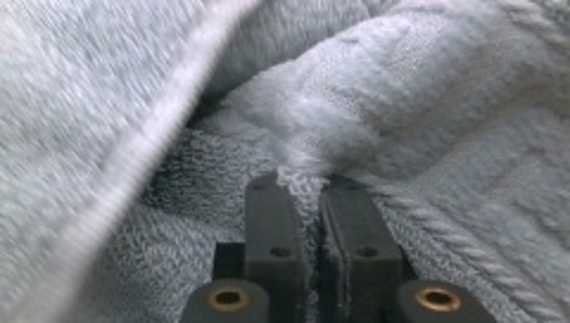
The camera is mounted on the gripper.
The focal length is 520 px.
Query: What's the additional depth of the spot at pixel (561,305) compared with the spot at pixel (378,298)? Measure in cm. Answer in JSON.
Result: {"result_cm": 3.6}
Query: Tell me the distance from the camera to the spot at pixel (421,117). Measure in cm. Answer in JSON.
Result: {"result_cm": 12.6}
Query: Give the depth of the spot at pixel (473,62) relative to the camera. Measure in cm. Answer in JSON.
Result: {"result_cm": 12.2}
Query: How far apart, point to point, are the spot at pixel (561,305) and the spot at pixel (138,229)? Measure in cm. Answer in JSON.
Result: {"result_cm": 10.4}
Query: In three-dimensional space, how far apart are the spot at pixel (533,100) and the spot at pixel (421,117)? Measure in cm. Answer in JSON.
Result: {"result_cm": 2.9}
